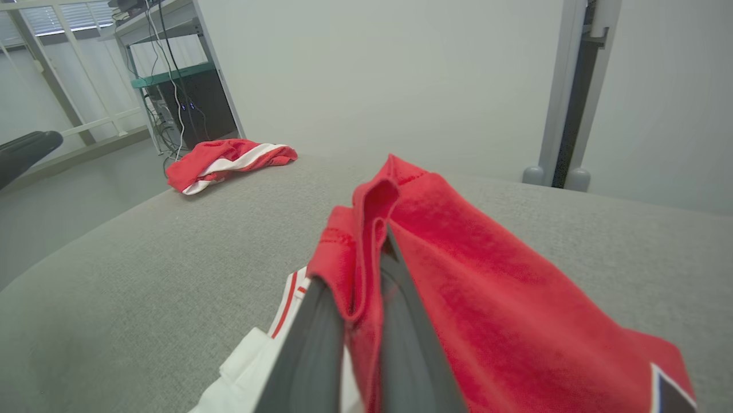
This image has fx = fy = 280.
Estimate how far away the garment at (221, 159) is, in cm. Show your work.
Actual span ≈ 18.4 cm
Opposite edges: (168, 177), (272, 144)
Span in the image = √((272 − 168)² + (177 − 144)²) = 109 px
Distance from the camera = focal length × actual span / span in the image = 280 × 18.4 / 109 = 47.3 cm
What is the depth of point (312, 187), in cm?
39.2
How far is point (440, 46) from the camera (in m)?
0.570
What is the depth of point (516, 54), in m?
0.510
